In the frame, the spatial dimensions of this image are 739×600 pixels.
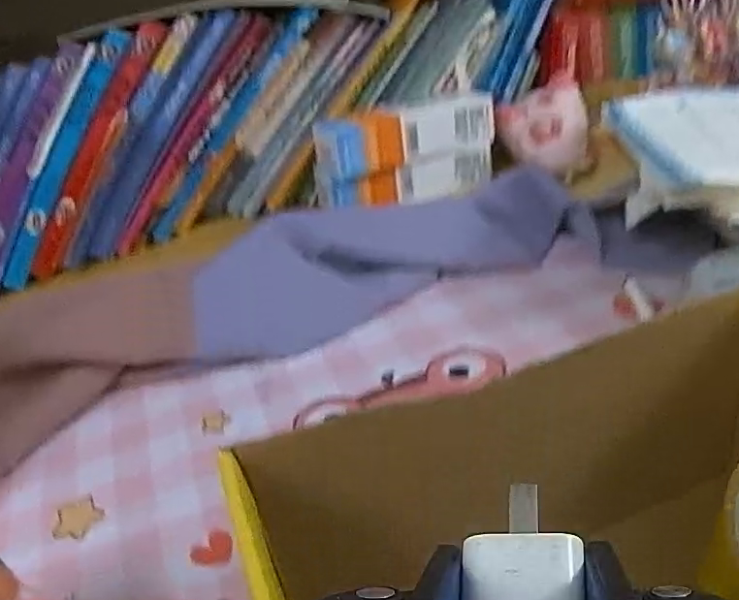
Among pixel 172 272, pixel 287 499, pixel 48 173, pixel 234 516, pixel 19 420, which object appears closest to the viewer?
pixel 234 516

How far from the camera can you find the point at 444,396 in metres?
0.27

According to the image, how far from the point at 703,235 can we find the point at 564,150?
13.6 cm

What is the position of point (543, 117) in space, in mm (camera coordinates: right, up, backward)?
(144, 159, -599)

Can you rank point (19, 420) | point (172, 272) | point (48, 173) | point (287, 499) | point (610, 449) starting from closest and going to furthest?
1. point (287, 499)
2. point (610, 449)
3. point (19, 420)
4. point (172, 272)
5. point (48, 173)

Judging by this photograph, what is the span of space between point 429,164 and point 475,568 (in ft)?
1.66

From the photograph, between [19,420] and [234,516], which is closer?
[234,516]

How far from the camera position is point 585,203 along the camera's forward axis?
1.868 feet

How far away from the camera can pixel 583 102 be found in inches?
24.46

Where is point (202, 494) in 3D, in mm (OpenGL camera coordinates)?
(-101, -109, -406)

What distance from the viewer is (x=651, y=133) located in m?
0.50

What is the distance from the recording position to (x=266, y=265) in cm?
52.2

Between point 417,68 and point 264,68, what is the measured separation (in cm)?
13.7

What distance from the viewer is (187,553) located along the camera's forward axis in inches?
14.43

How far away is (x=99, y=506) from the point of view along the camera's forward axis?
16.14 inches

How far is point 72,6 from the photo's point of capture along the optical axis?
0.65 meters

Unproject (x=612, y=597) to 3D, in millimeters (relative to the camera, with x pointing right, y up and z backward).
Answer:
(37, -46, -101)

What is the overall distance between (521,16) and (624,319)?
31.7 centimetres

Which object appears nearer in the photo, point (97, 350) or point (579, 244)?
point (97, 350)

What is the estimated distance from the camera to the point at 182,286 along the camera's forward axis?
1.666ft

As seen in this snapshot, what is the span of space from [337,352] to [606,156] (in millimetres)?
296

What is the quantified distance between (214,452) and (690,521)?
28.1cm
